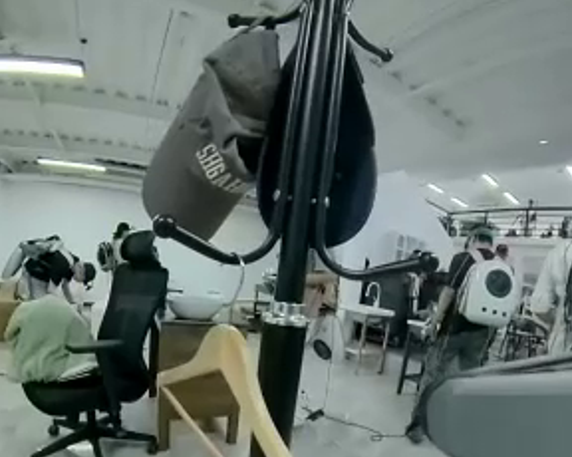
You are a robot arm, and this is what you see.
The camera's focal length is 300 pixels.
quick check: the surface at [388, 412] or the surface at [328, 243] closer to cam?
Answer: the surface at [328, 243]
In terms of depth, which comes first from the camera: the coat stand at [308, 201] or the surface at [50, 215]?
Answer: the coat stand at [308, 201]
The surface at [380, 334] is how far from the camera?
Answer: 3.81 m
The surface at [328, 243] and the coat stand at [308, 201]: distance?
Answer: 0.06 m
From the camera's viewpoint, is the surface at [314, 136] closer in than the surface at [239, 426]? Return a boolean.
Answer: true
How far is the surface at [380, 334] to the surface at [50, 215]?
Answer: 5.74 m
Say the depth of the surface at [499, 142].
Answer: 3.17 m
